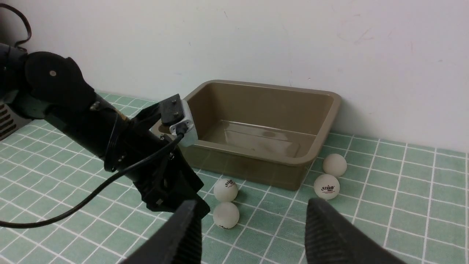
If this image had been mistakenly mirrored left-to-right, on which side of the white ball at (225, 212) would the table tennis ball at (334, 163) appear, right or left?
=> Left.
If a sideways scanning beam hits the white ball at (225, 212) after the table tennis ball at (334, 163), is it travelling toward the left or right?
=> Left.
